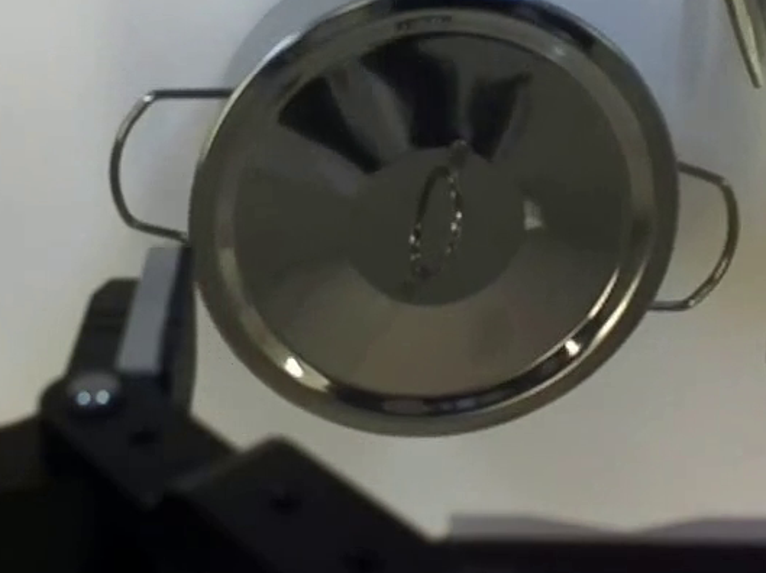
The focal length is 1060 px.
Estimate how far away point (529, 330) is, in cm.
23.0
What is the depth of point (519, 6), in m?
0.203
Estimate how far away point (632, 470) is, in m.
0.317
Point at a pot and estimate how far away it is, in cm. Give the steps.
Location: (430, 233)
Edge pixels: (233, 351), (611, 45)
Size in the image = √((611 − 233)² + (351 − 45)²) = 486 px
Actual size ≈ 10.0 cm
Depth = focal length × actual size ÷ size in the image = 1060 × 10.0 ÷ 486 = 21.8 cm
